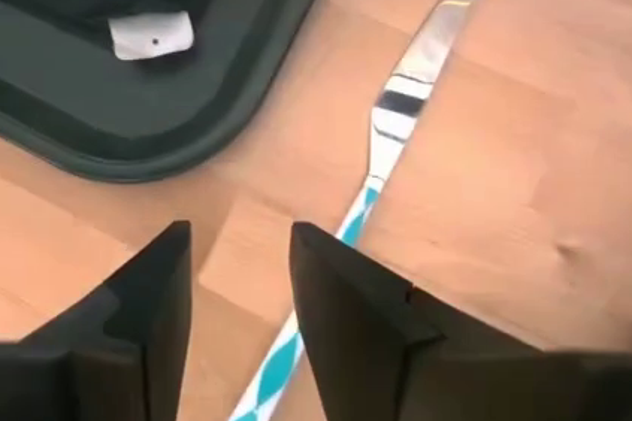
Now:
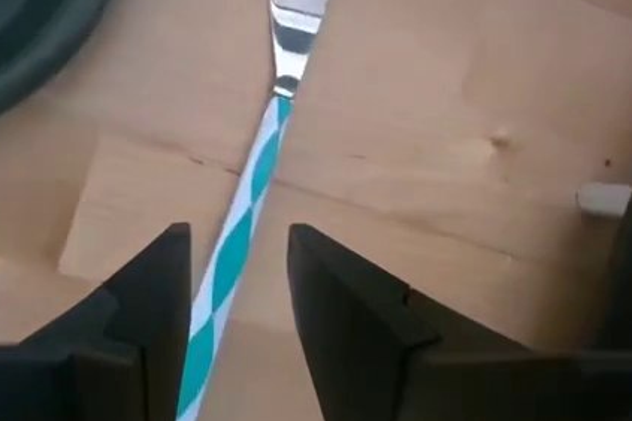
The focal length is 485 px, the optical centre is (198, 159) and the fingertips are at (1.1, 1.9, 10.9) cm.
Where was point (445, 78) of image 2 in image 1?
[518, 190]
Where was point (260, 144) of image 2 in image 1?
[350, 218]
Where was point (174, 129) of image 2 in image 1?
[291, 198]
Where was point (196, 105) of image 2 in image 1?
[307, 184]
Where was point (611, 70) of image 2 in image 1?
out of view
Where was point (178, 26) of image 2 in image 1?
[303, 132]
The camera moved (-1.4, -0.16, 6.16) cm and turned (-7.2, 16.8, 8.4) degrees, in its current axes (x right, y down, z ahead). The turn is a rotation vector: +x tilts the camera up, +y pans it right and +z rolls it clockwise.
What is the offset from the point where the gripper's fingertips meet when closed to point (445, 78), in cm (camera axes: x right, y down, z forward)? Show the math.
In image 1: (518, 190)
Lens distortion: small
With the camera's turn undone = (518, 190) rotated by (7.2, -16.8, -8.4) degrees = (341, 97)
Disparity in x = 341 - 445 = -104 px
Pixels from centre = 341 - 198 = 143 px
Depth = (focal length · move right - pixels from centre · move ahead) / disparity = (485 · (-1.4) - 143 · 6.16) / (-104) = (-679 - 880.88) / (-104) = -1559.88 / (-104) = 15.0 cm
Right of the camera = (x - centre x) · depth / focal length = (445 - 198) · 15.0 / 485 = 7.6 cm
Down from the camera = (y - centre y) · depth / focal length = (78 - 159) · 15.0 / 485 = -2.5 cm
From the fingertips = (right, down, depth) - fingertips = (7.6, -2.5, 15.0) - (1.1, 1.9, 10.9) = (6.5, -4.4, 4.1) cm
Between the fingers? no
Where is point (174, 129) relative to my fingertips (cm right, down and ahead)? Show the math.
In image 1: (291, 198)
Lens distortion: small
With the camera's turn undone = (291, 198) rotated by (7.2, -16.8, -8.4) degrees = (148, 133)
Disparity in x = 148 - 174 = -26 px
Pixels from centre = 148 - 198 = -50 px
Depth = (focal length · move right - pixels from centre · move ahead) / disparity = (485 · (-1.4) - (-50) · 6.16) / (-26) = (-679 - (-308)) / (-26) = -371 / (-26) = 14.3 cm
Right of the camera = (x - centre x) · depth / focal length = (174 - 198) · 14.3 / 485 = -0.7 cm
Down from the camera = (y - centre y) · depth / focal length = (129 - 159) · 14.3 / 485 = -0.9 cm
From the fingertips = (right, down, depth) - fingertips = (-0.7, -0.9, 14.3) - (1.1, 1.9, 10.9) = (-1.8, -2.8, 3.4) cm
Between the fingers? no
